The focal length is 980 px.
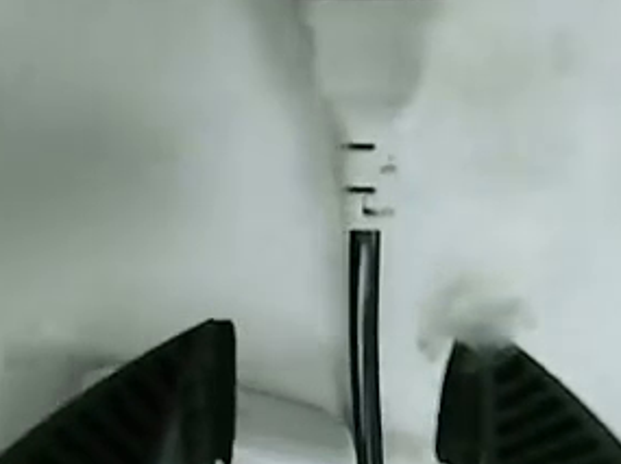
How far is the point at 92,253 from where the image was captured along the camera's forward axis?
0.552 ft

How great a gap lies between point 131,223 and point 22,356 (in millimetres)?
31

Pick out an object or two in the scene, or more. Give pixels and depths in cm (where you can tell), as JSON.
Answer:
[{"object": "socket", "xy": [279, 438], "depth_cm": 16.1}, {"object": "plug", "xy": [371, 35], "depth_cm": 15.3}, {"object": "cord", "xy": [360, 284]}]

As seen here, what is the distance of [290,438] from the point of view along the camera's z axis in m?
0.162

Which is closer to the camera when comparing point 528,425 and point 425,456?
point 528,425

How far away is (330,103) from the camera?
15.6cm

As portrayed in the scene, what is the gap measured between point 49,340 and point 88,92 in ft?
0.145

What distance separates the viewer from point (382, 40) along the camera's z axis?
0.506 ft

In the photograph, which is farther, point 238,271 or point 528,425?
point 238,271

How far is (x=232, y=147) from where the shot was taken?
0.165 metres

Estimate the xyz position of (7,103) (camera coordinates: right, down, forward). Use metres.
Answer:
(-0.050, -0.021, 0.162)

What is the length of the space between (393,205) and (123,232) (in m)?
0.046

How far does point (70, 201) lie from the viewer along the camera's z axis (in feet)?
0.545

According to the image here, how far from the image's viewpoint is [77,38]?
6.29 inches

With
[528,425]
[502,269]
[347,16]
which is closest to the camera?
[528,425]

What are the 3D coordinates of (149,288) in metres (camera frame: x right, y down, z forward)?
(-0.028, 0.010, 0.170)

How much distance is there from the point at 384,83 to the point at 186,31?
0.034 meters

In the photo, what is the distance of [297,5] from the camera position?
6.30 inches
